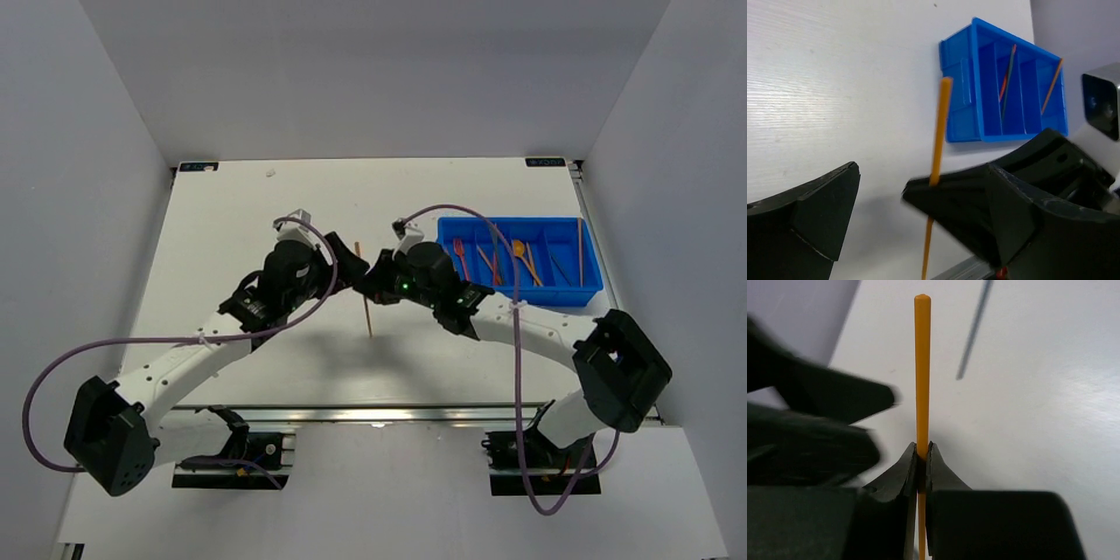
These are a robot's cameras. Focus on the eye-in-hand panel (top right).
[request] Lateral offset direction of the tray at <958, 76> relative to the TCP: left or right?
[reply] right
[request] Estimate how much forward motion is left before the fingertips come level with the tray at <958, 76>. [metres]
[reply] 0.25
